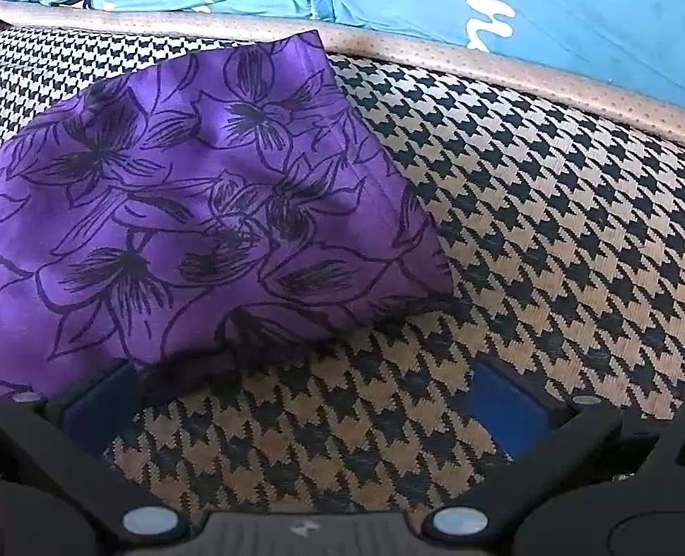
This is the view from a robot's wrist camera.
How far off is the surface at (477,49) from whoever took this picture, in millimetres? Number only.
377
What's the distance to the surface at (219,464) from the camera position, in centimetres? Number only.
22.1
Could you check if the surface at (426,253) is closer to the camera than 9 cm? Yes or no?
No
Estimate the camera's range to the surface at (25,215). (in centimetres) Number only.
26.0
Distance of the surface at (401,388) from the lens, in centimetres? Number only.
23.7
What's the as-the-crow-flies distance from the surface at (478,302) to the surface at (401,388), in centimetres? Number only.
5.8
